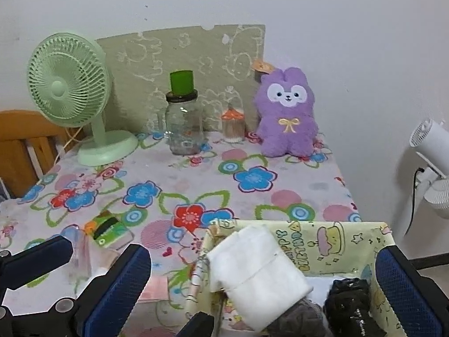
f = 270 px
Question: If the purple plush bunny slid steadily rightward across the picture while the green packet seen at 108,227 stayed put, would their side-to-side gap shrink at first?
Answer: no

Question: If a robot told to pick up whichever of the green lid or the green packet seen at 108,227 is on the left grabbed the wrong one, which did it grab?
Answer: the green lid

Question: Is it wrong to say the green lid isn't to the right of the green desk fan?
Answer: yes

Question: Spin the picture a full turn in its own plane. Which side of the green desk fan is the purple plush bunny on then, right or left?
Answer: right

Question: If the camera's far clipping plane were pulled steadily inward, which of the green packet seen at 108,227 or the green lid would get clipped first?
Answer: the green lid

